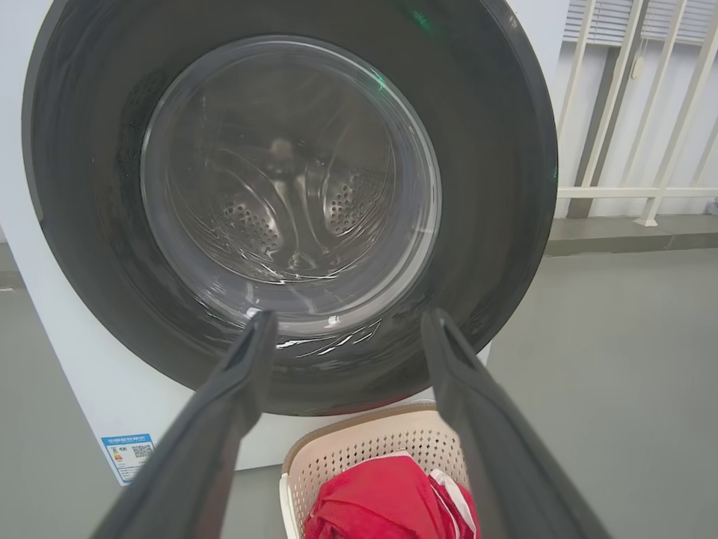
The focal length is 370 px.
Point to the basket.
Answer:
(348, 450)

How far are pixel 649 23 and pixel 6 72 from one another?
1621 mm

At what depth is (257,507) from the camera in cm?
53.5

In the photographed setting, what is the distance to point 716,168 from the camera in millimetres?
1399

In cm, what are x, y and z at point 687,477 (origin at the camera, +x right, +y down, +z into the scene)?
(63.3, 40.0, 66.1)

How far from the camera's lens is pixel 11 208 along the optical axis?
0.340 metres

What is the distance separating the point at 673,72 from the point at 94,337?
70.24 inches

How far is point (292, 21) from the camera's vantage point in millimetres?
322

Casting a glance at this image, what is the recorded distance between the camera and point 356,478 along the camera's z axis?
515mm

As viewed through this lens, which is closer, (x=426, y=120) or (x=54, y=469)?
(x=426, y=120)

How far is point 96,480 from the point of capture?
53.8 cm

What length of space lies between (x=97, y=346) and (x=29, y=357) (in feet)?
1.764

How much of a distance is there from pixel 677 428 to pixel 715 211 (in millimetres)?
1214

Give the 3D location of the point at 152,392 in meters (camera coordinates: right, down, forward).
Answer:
(-0.266, 0.159, 0.450)

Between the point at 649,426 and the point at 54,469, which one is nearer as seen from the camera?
the point at 54,469

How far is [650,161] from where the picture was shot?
54.64 inches

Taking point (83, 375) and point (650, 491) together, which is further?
point (650, 491)

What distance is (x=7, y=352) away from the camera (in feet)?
2.472

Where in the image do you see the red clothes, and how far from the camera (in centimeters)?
(387, 501), 46.7 centimeters
